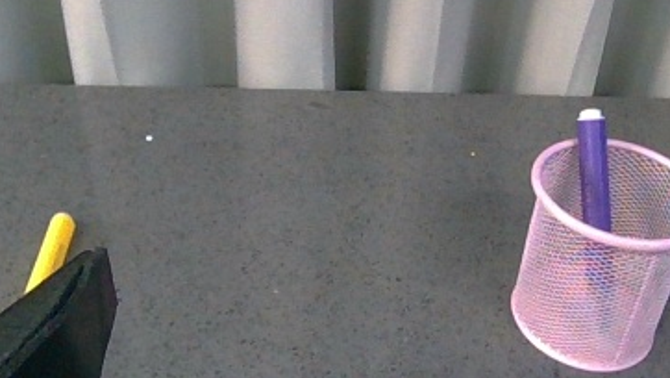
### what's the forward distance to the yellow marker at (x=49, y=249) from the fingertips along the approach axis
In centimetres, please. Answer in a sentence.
The forward offset of the yellow marker at (x=49, y=249) from the gripper's fingertips along the approach axis is 27.7 centimetres.

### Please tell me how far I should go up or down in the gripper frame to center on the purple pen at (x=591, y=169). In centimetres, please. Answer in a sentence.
The up/down offset of the purple pen at (x=591, y=169) from the tool axis, in the tool frame, is 15.3 centimetres down.

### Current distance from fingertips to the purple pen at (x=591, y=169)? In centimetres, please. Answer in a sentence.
The separation between the fingertips and the purple pen at (x=591, y=169) measures 32.7 centimetres.

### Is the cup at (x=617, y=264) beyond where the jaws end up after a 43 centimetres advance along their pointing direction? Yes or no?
no

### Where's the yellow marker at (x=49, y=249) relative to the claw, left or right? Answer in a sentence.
Measured against the claw, the yellow marker at (x=49, y=249) lies left.

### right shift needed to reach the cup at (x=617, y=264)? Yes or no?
yes

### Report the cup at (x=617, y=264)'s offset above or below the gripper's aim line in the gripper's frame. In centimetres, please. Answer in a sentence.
For the arm to point straight at the cup at (x=617, y=264), its up/down shift in the gripper's frame is 16.7 centimetres down.

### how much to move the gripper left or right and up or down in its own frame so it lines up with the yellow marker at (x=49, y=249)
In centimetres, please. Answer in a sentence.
To center the yellow marker at (x=49, y=249) on the tool axis, the gripper moves 18.5 centimetres left and 22.4 centimetres down.

